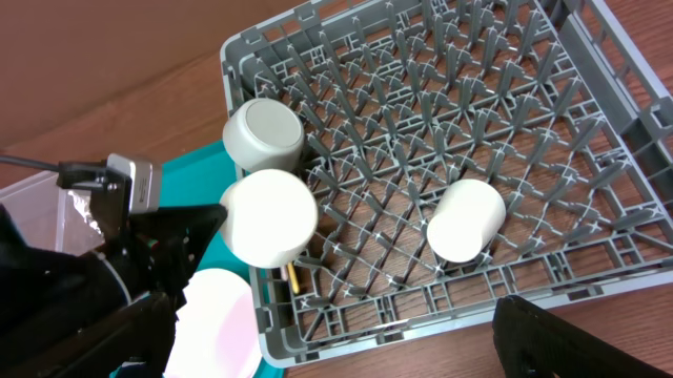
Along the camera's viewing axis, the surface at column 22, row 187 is sixty-two centimetres out.
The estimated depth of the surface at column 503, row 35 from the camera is fifty centimetres.
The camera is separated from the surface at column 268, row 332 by forty centimetres.
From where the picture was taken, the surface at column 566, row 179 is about thirty-seven centimetres away.
